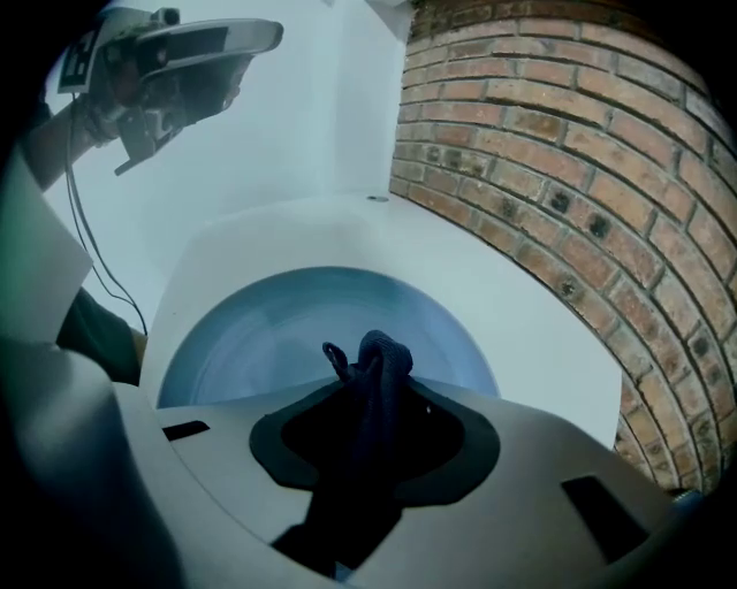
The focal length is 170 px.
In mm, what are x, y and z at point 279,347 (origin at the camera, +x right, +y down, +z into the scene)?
(-87, 52, 145)

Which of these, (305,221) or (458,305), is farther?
(305,221)

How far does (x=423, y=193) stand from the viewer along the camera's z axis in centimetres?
45.7

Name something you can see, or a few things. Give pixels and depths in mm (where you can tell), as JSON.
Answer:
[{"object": "brick wall", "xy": [554, 173]}, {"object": "plate", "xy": [266, 335], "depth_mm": 148}, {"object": "dark blue cloth", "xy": [377, 366]}]

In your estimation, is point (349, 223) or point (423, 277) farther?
point (349, 223)

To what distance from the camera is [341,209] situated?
0.403 m

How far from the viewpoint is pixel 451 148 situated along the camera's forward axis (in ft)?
1.085

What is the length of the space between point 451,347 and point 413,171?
0.517m

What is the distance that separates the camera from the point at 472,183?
32.6 centimetres

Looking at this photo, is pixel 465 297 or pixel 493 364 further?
pixel 465 297

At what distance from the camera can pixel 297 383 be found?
5.04 inches

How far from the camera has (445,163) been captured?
0.364 meters

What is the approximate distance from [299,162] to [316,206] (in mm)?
158

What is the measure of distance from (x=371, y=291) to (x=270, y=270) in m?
0.150

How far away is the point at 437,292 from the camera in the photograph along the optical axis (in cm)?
21.7

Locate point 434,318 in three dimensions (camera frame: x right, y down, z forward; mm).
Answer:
(60, 26, 166)

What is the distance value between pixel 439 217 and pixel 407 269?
273 mm

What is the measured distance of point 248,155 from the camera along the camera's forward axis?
0.332 meters
